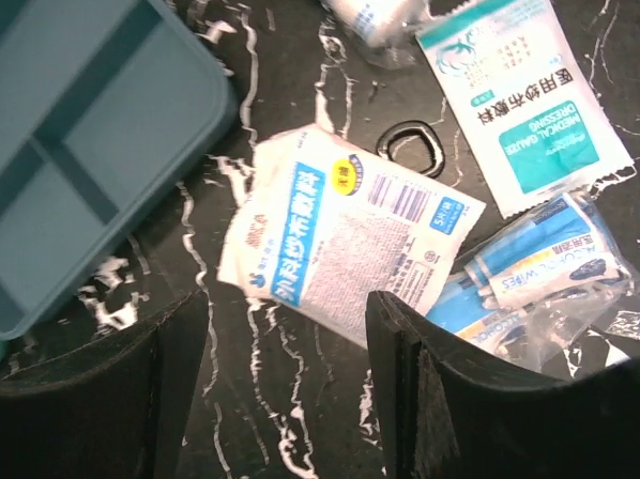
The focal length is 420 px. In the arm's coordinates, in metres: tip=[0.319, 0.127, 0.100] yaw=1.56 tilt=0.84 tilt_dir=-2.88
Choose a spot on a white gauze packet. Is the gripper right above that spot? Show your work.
White gauze packet: pixel (351, 242)
Going straight down, the gripper lands at: (324, 275)
Error right in the image ≈ 0.014 m
Error up in the image ≈ 0.017 m
Image right, in the arm's axes = (cos(yaw), sin(yaw)) = (cos(1.56), sin(1.56)) = (0.011, 1.000)
Image up, in the arm's axes = (-sin(yaw), cos(yaw)) = (-1.000, 0.011)
Move = error right × image right + error up × image up = 0.014 × (0.011, 1.000) + 0.017 × (-1.000, 0.011) = (-0.017, 0.014) m
Goal = tip + move = (0.319, 0.127) + (-0.017, 0.014) = (0.302, 0.141) m
Distance to move = √((-0.017)² + 0.014²) = 0.022 m
Lined up (within 0.02 m)? 0.022 ≥ 0.02, so no
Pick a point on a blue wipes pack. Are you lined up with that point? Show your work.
Blue wipes pack: pixel (533, 263)
Going straight down, the gripper lands at: (324, 275)
Error right in the image ≈ 0.094 m
Error up in the image ≈ 0.009 m
Image right, in the arm's axes = (cos(yaw), sin(yaw)) = (cos(1.56), sin(1.56)) = (0.011, 1.000)
Image up, in the arm's axes = (-sin(yaw), cos(yaw)) = (-1.000, 0.011)
Move = error right × image right + error up × image up = 0.094 × (0.011, 1.000) + 0.009 × (-1.000, 0.011) = (-0.008, 0.094) m
Goal = tip + move = (0.319, 0.127) + (-0.008, 0.094) = (0.311, 0.221) m
Distance to move = √((-0.008)² + 0.094²) = 0.094 m
Lined up (within 0.02 m)? 0.094 ≥ 0.02, so no
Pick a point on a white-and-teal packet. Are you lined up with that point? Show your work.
White-and-teal packet: pixel (528, 92)
Going straight down, the gripper lands at: (324, 275)
Error right in the image ≈ 0.093 m
Error up in the image ≈ 0.088 m
Image right, in the arm's axes = (cos(yaw), sin(yaw)) = (cos(1.56), sin(1.56)) = (0.011, 1.000)
Image up, in the arm's axes = (-sin(yaw), cos(yaw)) = (-1.000, 0.011)
Move = error right × image right + error up × image up = 0.093 × (0.011, 1.000) + 0.088 × (-1.000, 0.011) = (-0.087, 0.094) m
Goal = tip + move = (0.319, 0.127) + (-0.087, 0.094) = (0.232, 0.221) m
Distance to move = √((-0.087)² + 0.094²) = 0.128 m
Lined up (within 0.02 m)? 0.128 ≥ 0.02, so no
